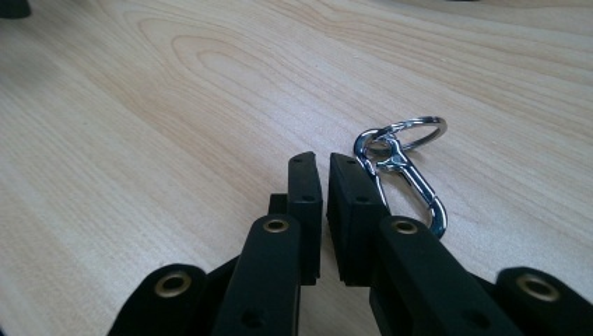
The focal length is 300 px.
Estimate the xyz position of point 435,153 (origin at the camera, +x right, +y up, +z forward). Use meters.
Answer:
(0.056, 0.006, 0.121)

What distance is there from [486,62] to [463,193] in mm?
67

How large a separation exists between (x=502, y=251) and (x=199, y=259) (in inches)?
4.24

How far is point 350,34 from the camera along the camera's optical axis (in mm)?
154

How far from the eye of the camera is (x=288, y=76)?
146 mm

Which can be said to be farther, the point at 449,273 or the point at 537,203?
the point at 537,203

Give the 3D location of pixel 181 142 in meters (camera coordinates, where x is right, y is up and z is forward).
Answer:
(-0.051, 0.012, 0.137)

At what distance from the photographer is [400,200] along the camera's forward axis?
0.114 meters

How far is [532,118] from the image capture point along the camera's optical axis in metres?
0.123

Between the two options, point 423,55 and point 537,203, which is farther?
point 423,55

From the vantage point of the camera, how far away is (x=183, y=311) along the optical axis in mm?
52

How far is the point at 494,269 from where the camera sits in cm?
10.1

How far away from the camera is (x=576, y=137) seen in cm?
11.8

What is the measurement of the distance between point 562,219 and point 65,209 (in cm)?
19.3

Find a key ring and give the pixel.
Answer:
(402, 164)

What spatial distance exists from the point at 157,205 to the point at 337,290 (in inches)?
3.11

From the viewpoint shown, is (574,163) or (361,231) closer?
(361,231)

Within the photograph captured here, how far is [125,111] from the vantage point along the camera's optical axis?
14.8 centimetres
